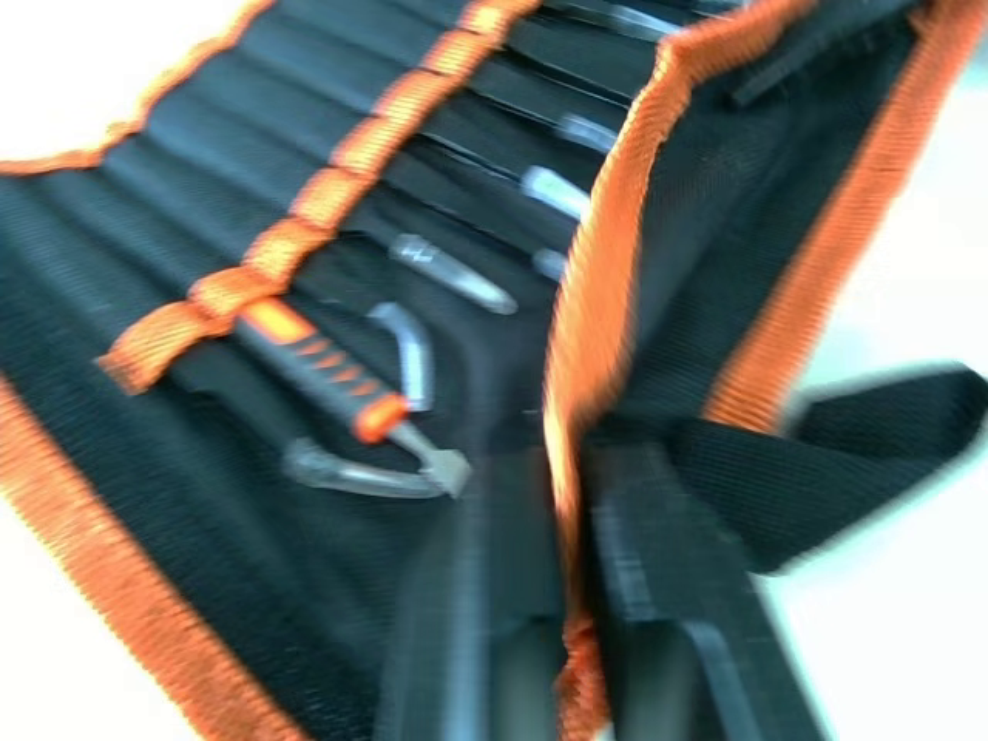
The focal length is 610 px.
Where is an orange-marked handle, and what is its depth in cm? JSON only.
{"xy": [300, 354], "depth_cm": 11.4}
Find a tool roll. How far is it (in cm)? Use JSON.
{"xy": [294, 281], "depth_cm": 12.4}
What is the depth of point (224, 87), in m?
0.148
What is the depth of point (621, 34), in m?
0.150
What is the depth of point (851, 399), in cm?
10.1
